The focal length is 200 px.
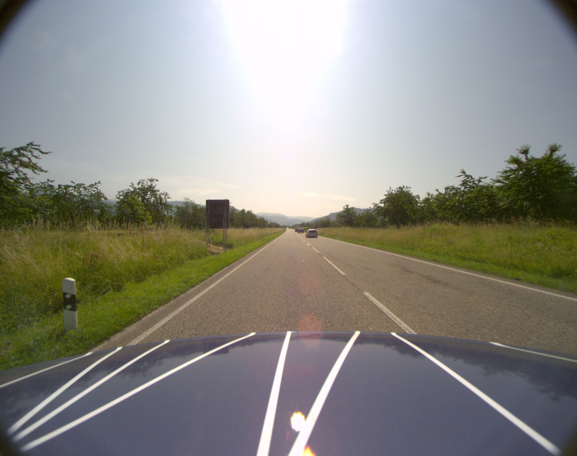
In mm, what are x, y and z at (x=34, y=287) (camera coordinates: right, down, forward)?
(-5282, 1180, 4190)

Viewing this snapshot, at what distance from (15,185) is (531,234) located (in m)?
30.9

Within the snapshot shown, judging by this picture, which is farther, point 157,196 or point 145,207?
point 157,196

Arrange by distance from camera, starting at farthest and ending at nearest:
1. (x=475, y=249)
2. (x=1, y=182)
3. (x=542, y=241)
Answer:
(x=1, y=182)
(x=475, y=249)
(x=542, y=241)

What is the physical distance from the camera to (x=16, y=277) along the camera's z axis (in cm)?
397

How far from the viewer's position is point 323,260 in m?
10.3

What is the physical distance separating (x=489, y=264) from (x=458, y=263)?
100 centimetres

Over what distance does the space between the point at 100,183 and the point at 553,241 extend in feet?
132

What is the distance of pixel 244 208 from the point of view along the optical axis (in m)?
70.7

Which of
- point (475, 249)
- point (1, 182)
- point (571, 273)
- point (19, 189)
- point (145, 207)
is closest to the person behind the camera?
point (571, 273)

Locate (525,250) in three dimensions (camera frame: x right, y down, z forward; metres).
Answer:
(8.96, 0.77, 7.68)

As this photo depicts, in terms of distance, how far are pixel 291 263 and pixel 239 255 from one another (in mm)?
4299

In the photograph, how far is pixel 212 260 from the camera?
1036 cm

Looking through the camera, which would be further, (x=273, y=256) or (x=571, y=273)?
(x=273, y=256)

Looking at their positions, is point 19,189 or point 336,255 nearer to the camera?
point 336,255

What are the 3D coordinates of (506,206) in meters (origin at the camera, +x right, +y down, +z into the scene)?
(17.98, -1.99, 16.82)

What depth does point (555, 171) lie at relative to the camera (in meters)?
14.6

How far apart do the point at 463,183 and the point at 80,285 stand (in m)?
32.1

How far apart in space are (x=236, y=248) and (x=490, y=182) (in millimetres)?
21751

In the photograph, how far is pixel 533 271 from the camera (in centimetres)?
669

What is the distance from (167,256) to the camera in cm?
863

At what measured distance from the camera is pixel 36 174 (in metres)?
13.9

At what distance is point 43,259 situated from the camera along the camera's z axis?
17.5ft
